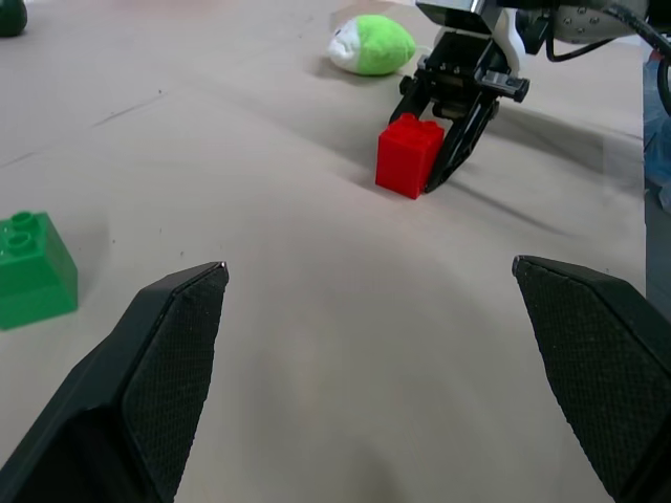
If a robot cleared objects in order of distance from the camera, farthest first, would the green cube seen at (38, 269) be cleared before the plush toy?
a) yes b) no
b
If the red cube seen at (409, 146) and the plush toy were slid sideways until both sat on one line of sight from the camera, which would be hidden behind the other, the red cube seen at (409, 146) or the plush toy?
a) the red cube b) the plush toy
b
Suppose the image were accidentally flipped top-to-bottom. On which side of centre would the green cube seen at (38, 269) then be, right or left?
a) right b) left
b
Scanning the image from right to left, is the green cube seen at (38, 269) passed before the red cube seen at (409, 146)?
a) no b) yes
a
Sweeping your gaze down the frame from its upper edge, which would you notice first, the green cube seen at (38, 269) or the red cube seen at (409, 146)?
a) the green cube b) the red cube
b
